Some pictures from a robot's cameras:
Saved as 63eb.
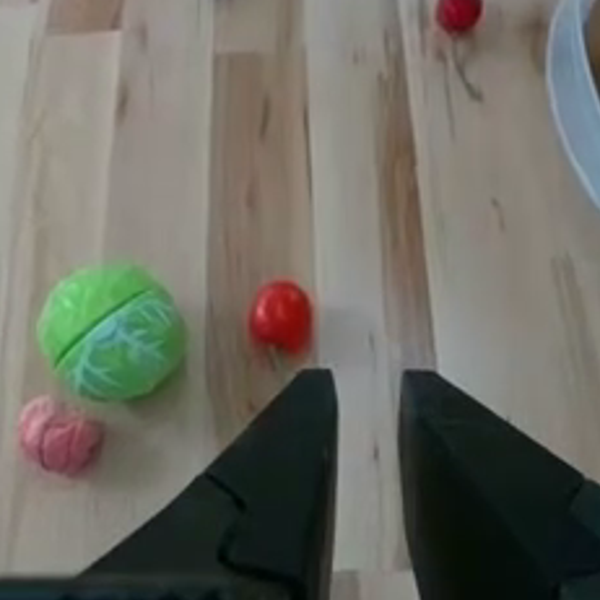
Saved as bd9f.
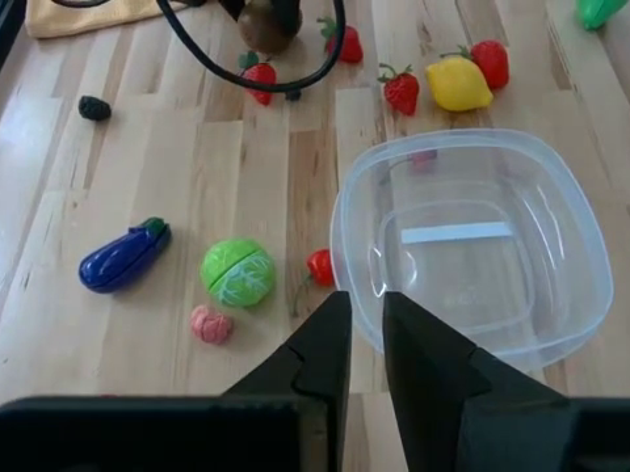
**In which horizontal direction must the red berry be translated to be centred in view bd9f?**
Left.

